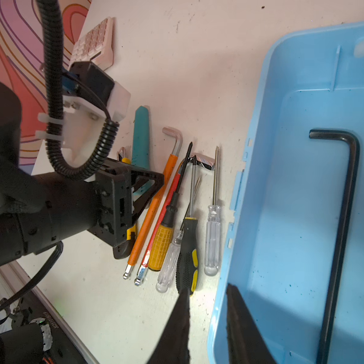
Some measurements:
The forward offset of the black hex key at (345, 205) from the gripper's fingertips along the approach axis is 4 in.
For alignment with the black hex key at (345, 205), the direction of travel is right.
